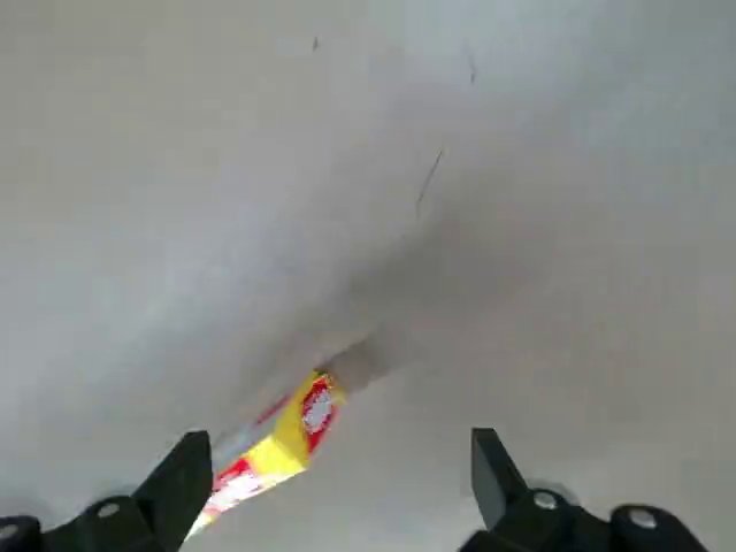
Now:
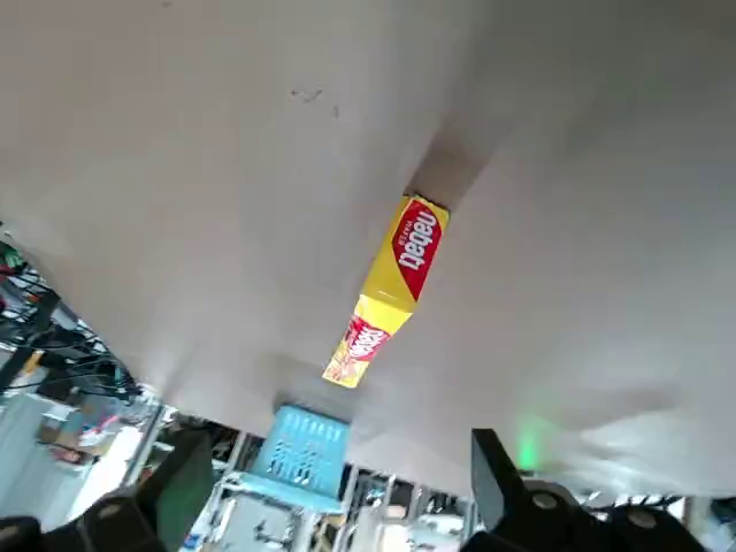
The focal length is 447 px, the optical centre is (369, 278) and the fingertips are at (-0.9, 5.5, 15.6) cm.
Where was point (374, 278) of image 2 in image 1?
[274, 428]
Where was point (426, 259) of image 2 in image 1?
[320, 428]
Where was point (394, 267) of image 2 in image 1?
[295, 423]
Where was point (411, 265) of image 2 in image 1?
[308, 428]
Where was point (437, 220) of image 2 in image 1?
[333, 401]
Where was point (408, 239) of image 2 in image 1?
[311, 407]
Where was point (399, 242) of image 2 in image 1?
[304, 405]
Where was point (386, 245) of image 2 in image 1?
[294, 404]
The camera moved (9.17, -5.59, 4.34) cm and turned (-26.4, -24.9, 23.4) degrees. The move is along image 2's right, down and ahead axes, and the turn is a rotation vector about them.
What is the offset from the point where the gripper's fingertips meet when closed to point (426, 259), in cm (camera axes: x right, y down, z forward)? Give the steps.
Match in image 1: (320, 428)
Lens distortion: small
With the camera's turn undone = (320, 428) rotated by (26.4, 24.9, -23.4) degrees = (539, 187)
Shift in x = 539 - 426 = 113 px
Pixels from centre = 539 - 369 = 170 px
Depth = (focal length * move right - pixels from centre * move ahead) / shift = (447 * 9.17 - 170 * 4.34) / 113 = (4098.99 - 737.8) / 113 = 3361.19 / 113 = 29.7 cm
Right of the camera = (x - centre x) * depth / focal length = (426 - 369) * 29.7 / 447 = 3.8 cm
Down from the camera = (y - centre y) * depth / focal length = (259 - 278) * 29.7 / 447 = -1.3 cm
From the fingertips = (right, down, depth) - fingertips = (3.8, -1.3, 29.7) - (-0.9, 5.5, 15.6) = (4.7, -6.8, 14.1) cm
Between the fingers? no
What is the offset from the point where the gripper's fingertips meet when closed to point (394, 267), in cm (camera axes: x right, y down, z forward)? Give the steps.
Match in image 1: (295, 423)
Lens distortion: small
With the camera's turn undone = (295, 423) rotated by (26.4, 24.9, -23.4) degrees = (512, 192)
Shift in x = 512 - 394 = 118 px
Pixels from centre = 512 - 369 = 143 px
Depth = (focal length * move right - pixels from centre * move ahead) / shift = (447 * 9.17 - 143 * 4.34) / 118 = (4098.99 - 620.62) / 118 = 3478.37 / 118 = 29.5 cm
Right of the camera = (x - centre x) * depth / focal length = (394 - 369) * 29.5 / 447 = 1.6 cm
Down from the camera = (y - centre y) * depth / focal length = (267 - 278) * 29.5 / 447 = -0.7 cm
From the fingertips = (right, down, depth) - fingertips = (1.6, -0.7, 29.5) - (-0.9, 5.5, 15.6) = (2.5, -6.2, 13.9) cm
Between the fingers? no
